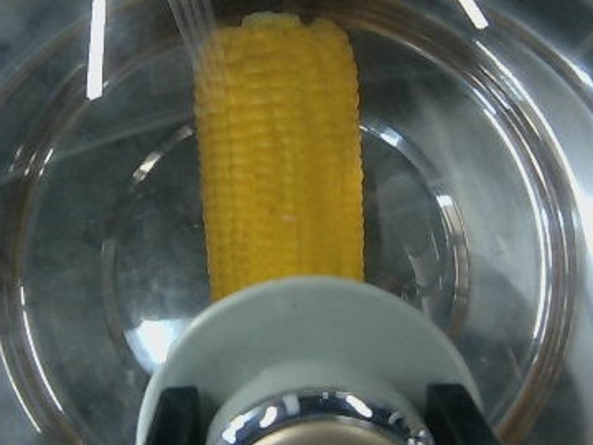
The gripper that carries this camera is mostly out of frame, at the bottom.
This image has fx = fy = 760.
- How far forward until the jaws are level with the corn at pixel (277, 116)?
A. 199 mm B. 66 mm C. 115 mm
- B
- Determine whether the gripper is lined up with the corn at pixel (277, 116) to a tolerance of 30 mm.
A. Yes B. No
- B
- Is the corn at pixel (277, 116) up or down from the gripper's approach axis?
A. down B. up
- B
